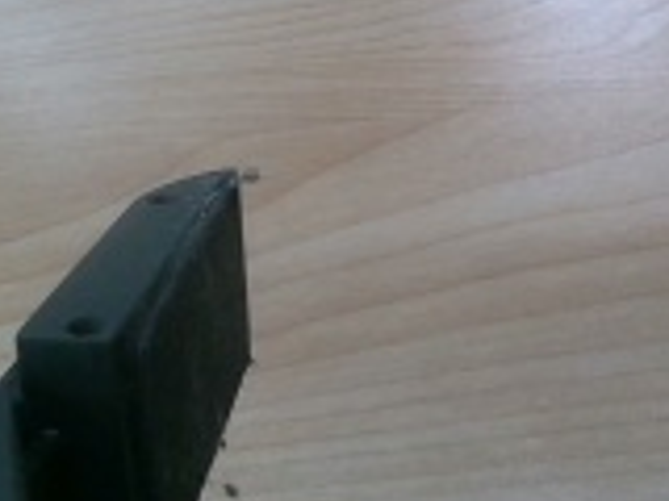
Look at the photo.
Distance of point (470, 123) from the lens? 18.7 centimeters.
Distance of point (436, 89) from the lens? 19.6 centimeters.
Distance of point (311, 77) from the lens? 21.0 centimeters.
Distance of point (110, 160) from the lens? 20.8 centimeters.
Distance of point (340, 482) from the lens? 14.6 centimeters.
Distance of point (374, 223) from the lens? 17.7 centimeters.
